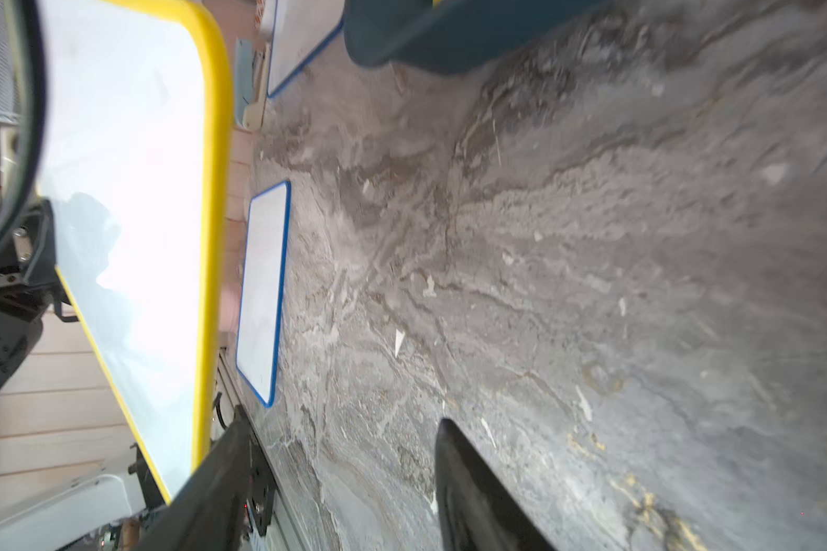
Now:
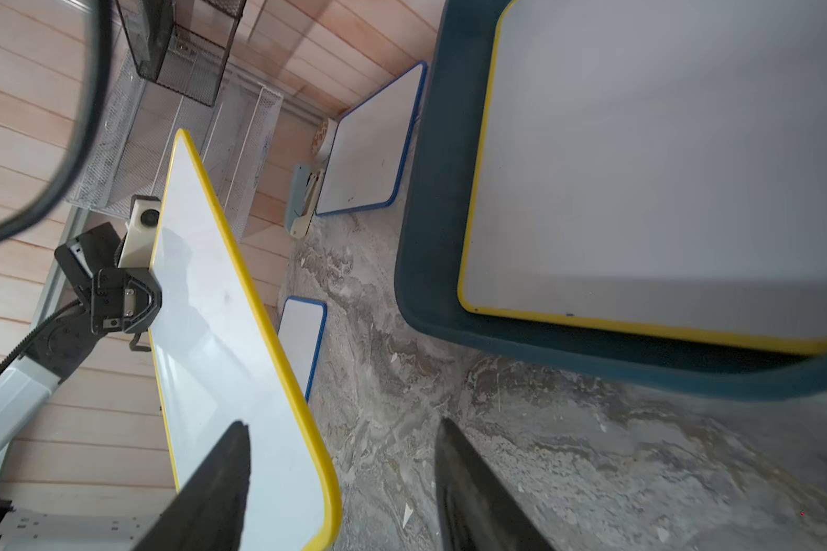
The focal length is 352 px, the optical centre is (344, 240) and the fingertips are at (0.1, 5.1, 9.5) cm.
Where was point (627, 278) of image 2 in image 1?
out of view
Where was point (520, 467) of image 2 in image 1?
[535, 211]
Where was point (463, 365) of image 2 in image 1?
[448, 141]
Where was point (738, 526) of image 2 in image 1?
out of view
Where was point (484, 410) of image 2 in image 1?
[480, 175]
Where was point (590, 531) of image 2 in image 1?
[648, 232]
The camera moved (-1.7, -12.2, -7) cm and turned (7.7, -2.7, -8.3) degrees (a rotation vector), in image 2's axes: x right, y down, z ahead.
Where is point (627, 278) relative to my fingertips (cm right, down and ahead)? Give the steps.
Same point in image 1: out of view, so can't triangulate
Depth ≈ 21.7 cm
Right of the camera ≈ 17.5 cm
Down from the camera ≈ 2.2 cm
Offset = (right, down, depth) - fingertips = (17.5, 2.2, 21.7) - (0.1, 5.1, 9.5) = (17.4, -2.9, 12.2) cm
Is that point where the fingertips would close? no
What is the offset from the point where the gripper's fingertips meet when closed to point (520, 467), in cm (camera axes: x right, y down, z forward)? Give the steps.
Same point in image 1: (535, 211)
Lens distortion: small, but non-square pixels can throw off triangulation
Depth ≈ 24.5 cm
Right of the camera ≈ 12.3 cm
Down from the camera ≈ 14.8 cm
Offset = (right, down, depth) - fingertips = (12.3, 14.8, 24.5) - (0.1, 5.1, 9.5) = (12.2, 9.7, 15.0) cm
Is that point where the fingertips would close? no
